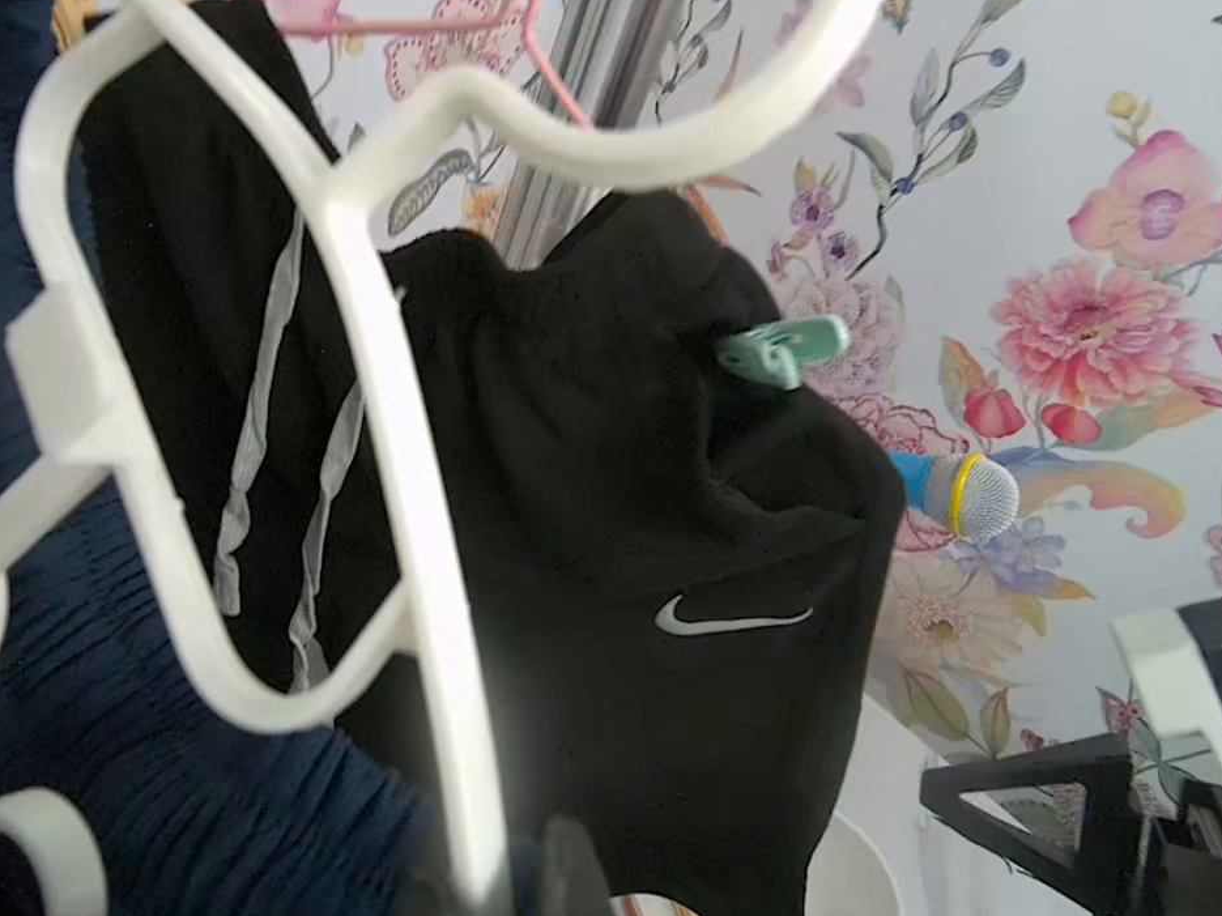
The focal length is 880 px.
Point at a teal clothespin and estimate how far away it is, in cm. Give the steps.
Position in the image: (776, 349)
Endpoints: (720, 364), (847, 346)
Apparent span = sqrt((847 - 720)^2 + (364 - 346)^2) = 128 px
True span: about 4.3 cm
Distance = focal length * true span / apparent span = 880 * 4.3 / 128 = 29.6 cm
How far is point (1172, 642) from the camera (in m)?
0.275
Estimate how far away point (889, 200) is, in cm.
71.1
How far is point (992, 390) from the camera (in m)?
0.697
